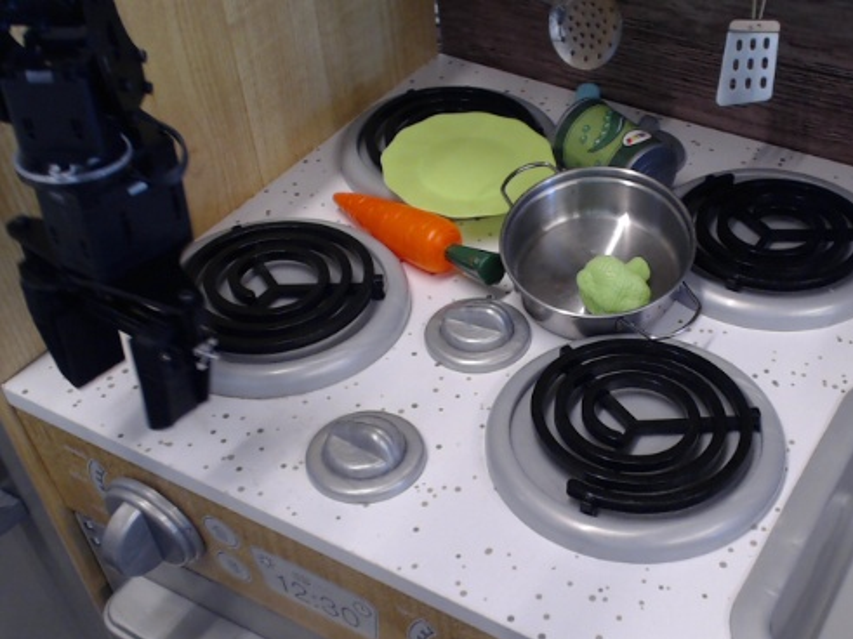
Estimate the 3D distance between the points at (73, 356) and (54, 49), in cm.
13.4
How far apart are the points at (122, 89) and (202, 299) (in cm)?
7.6
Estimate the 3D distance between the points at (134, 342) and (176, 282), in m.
0.028
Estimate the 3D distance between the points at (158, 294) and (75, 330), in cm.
7.4
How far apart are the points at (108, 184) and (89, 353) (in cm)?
9.8
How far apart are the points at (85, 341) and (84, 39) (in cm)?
13.1
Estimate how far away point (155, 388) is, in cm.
40.6
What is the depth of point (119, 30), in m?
0.359
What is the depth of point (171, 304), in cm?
38.3
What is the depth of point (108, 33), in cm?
34.9
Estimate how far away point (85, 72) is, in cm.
35.0
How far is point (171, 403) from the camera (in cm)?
41.3
